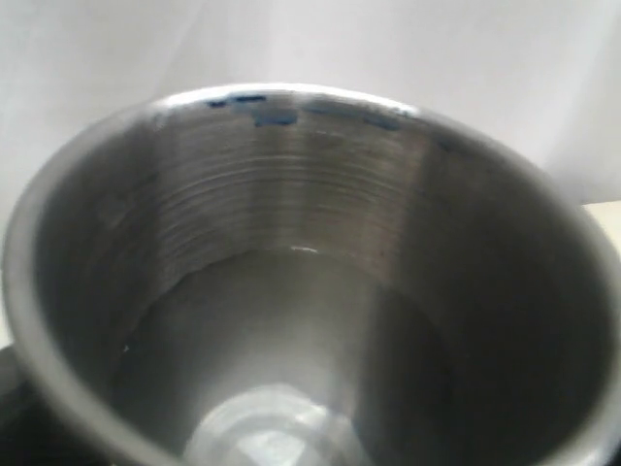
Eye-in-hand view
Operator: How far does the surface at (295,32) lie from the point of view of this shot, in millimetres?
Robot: 181 mm
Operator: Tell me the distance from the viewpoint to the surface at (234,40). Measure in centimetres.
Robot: 17.5 cm
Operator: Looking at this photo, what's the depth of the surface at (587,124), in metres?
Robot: 0.282 m
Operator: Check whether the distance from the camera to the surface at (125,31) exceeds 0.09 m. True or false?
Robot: true
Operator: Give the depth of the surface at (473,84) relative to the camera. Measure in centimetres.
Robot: 23.0 cm
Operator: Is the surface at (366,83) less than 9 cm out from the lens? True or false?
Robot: false
